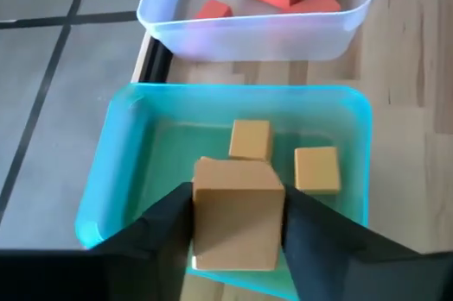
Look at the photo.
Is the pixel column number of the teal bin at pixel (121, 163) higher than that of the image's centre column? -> No.
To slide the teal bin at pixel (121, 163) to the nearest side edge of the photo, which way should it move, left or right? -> Left.
